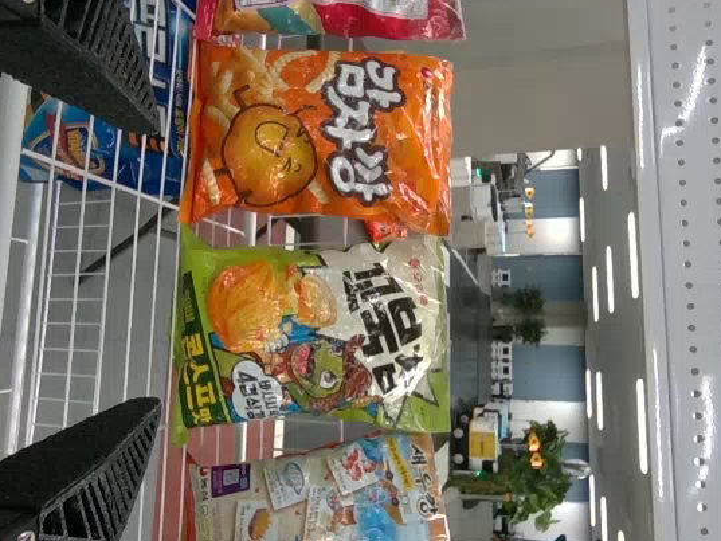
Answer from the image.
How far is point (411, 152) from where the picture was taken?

43.3 cm.

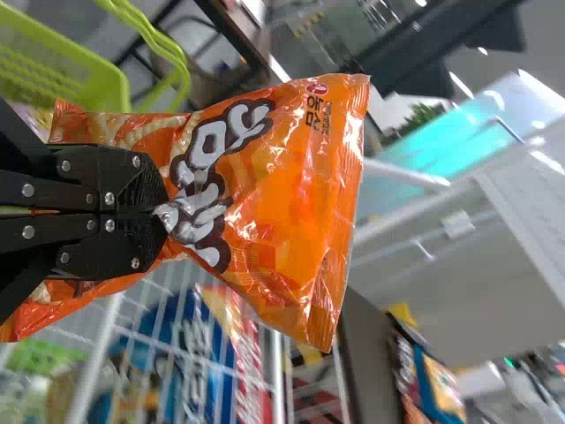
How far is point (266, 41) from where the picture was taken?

131.8 cm.

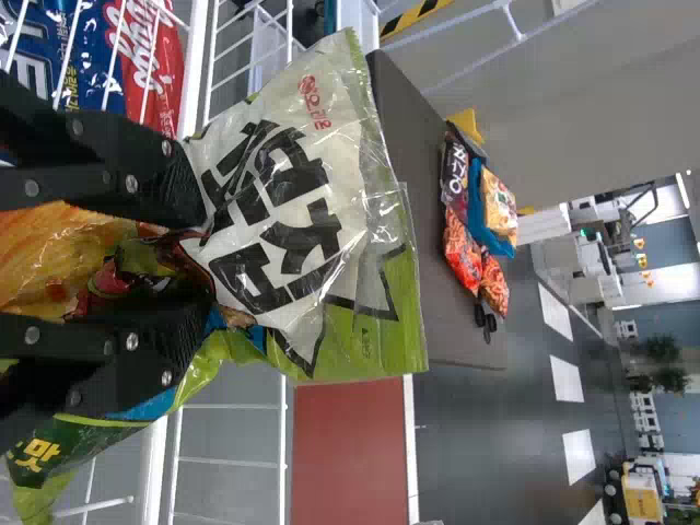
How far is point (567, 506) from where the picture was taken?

445.9 cm.

